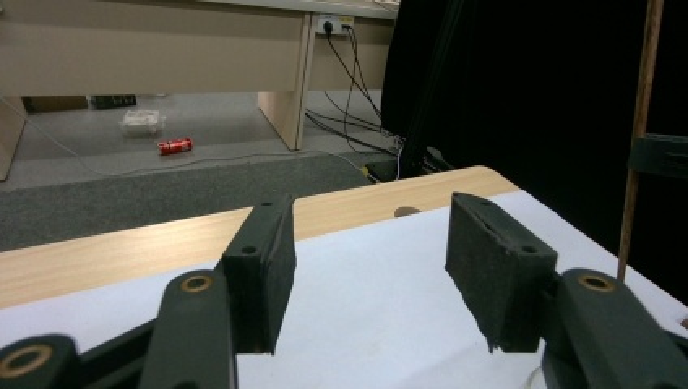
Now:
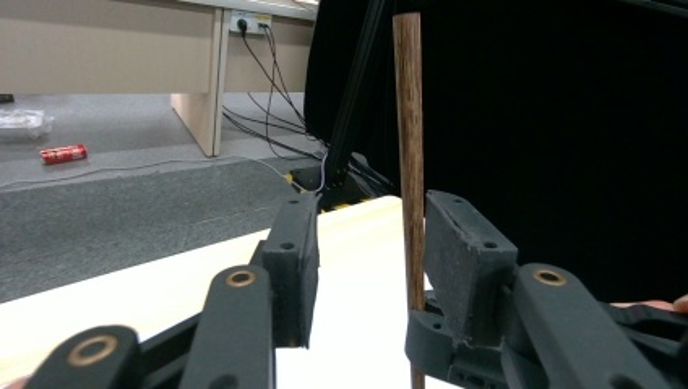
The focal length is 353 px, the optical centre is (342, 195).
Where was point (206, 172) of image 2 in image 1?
[290, 164]
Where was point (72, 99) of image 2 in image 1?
[178, 101]
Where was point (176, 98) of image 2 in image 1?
[262, 98]
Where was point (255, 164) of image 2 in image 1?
[333, 158]
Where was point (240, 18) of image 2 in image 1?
[326, 21]
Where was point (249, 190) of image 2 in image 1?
[328, 180]
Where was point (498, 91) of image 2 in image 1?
[588, 76]
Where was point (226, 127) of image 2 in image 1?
[307, 124]
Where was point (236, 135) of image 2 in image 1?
[315, 132]
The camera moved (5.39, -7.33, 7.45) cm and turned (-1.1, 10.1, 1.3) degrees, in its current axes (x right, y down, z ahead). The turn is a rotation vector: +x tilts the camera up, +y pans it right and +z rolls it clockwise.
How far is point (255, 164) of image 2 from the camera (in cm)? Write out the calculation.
In image 1: (333, 158)
Lens distortion: small
With the camera's turn undone = (333, 158) rotated by (1.1, -10.1, -1.3) degrees = (269, 151)
Shift in x = 269 - 255 = 14 px
Pixels from centre = 269 - 342 = -73 px
Depth = (focal length * move right - pixels from centre * move ahead) / shift = (353 * 5.39 - (-73) * 7.45) / 14 = (1902.67 - (-543.85)) / 14 = 2446.52 / 14 = 174.8 cm
